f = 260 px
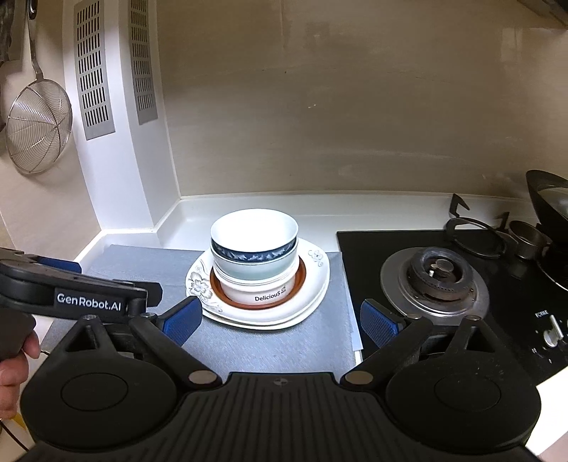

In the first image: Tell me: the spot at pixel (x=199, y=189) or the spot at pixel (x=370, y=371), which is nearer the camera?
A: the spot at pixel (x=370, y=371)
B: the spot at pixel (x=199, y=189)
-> A
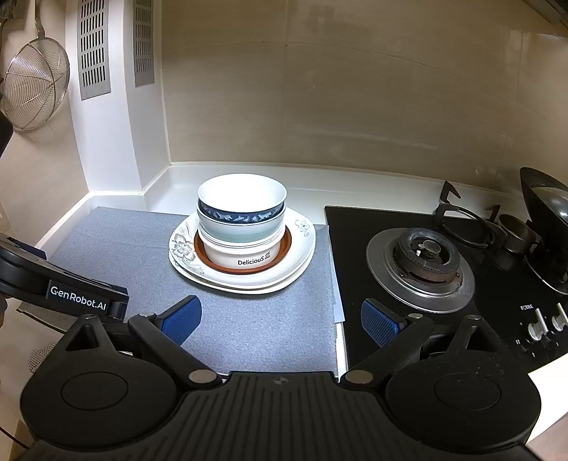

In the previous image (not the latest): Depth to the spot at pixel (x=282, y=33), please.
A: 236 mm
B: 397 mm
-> B
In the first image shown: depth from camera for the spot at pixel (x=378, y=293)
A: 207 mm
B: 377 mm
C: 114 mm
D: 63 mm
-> B
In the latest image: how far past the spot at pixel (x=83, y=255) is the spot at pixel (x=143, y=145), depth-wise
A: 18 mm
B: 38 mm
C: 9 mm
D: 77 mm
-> D
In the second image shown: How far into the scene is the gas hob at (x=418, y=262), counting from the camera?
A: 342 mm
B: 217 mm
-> A
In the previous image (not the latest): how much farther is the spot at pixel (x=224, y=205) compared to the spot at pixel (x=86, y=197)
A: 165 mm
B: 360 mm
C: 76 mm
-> A
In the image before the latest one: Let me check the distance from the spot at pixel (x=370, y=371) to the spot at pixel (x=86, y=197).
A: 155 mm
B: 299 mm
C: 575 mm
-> C
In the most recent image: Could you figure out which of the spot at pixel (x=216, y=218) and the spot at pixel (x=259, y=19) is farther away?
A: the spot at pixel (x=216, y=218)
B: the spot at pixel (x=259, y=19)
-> B
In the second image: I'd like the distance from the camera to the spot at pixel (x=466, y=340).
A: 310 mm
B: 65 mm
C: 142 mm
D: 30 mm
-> B
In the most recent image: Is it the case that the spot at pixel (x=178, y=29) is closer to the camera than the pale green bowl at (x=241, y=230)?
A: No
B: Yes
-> A
